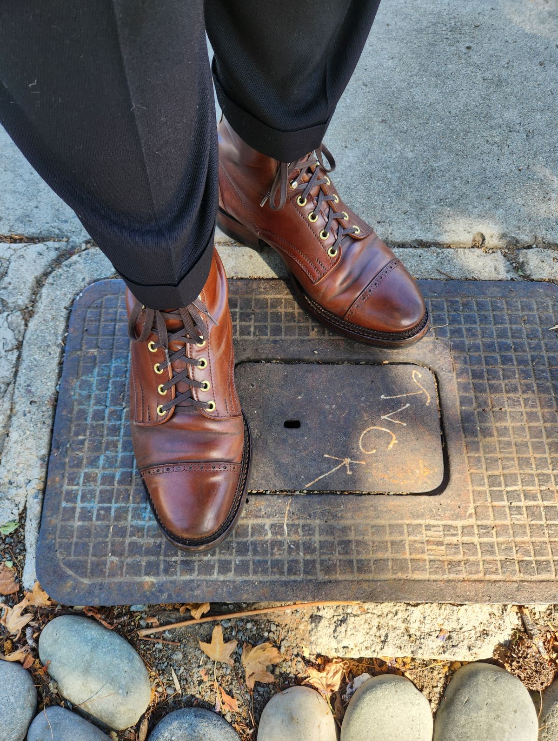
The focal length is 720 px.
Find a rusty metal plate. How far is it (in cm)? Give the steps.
Position in the image: (343, 427)
Edge pixels: (247, 416), (441, 439)
Size in the image = √((441 - 247)² + (439 - 416)²) = 195 px
Actual size ≈ 20.3 cm
Depth = focal length · actual size / size in the image = 720 · 20.3 / 195 = 75.0 cm
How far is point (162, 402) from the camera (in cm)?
68.0
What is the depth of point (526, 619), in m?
0.709
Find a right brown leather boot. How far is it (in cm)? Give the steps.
Position in the image: (188, 416)
Edge pixels: (199, 549), (215, 251)
Size in the image = √((215 - 199)² + (549 - 251)²) = 298 px
Actual size ≈ 27.9 cm
Depth = focal length · actual size / size in the image = 720 · 27.9 / 298 = 67.4 cm
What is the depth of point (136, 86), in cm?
46.7
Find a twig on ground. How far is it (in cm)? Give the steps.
Position in the image: (244, 615)
Edge pixels: (138, 630), (358, 602)
Size in the image = √((358 - 138)² + (630 - 602)²) = 222 px
Actual size ≈ 21.3 cm
Depth = focal length · actual size / size in the image = 720 · 21.3 / 222 = 69.1 cm
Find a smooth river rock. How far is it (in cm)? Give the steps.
Position in the image: (96, 670)
Edge pixels: (49, 622), (139, 716)
Size in the image = √((139 - 49)² + (716 - 622)²) = 130 px
Actual size ≈ 11.9 cm
Depth = focal length · actual size / size in the image = 720 · 11.9 / 130 = 65.9 cm
